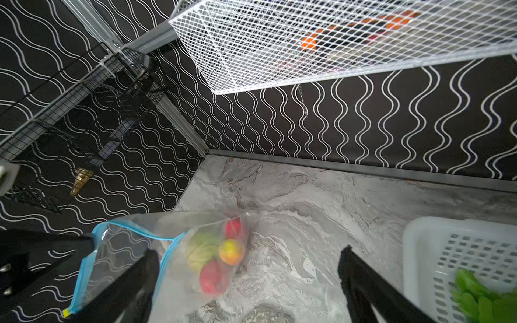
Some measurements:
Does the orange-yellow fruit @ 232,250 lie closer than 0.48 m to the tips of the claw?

Yes.

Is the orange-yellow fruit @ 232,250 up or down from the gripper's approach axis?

Down.

